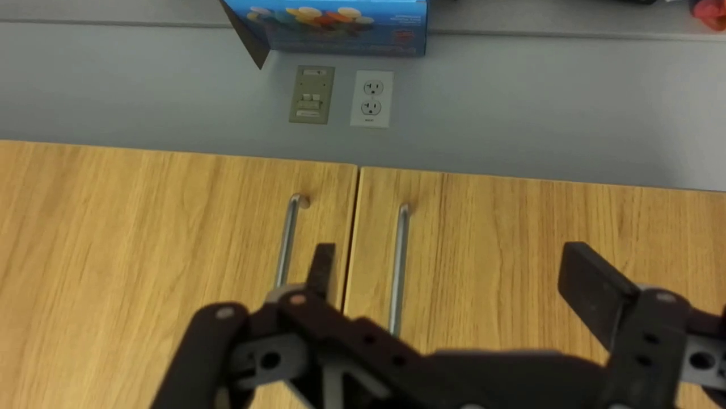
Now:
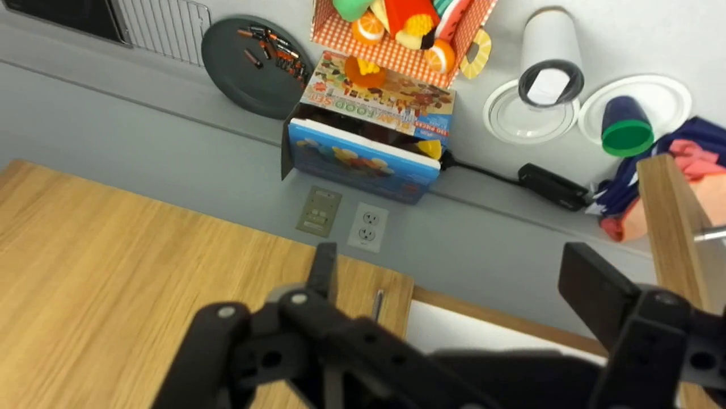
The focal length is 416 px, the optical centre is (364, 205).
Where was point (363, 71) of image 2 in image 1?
out of view
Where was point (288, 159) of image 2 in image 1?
[254, 40]
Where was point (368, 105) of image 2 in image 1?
out of view
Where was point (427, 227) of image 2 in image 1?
[445, 80]
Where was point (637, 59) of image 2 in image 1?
out of view
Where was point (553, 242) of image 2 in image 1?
[623, 60]
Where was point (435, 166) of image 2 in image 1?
out of view
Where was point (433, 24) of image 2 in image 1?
out of view
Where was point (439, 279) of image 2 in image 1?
[467, 141]
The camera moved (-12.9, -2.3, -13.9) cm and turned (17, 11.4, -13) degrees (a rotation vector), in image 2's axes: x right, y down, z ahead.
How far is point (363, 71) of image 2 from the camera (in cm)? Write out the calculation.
Same point in image 1: out of view, so can't triangulate
Depth ≈ 80.2 cm
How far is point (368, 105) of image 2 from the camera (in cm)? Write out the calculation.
Same point in image 1: out of view, so can't triangulate
Depth ≈ 78.2 cm
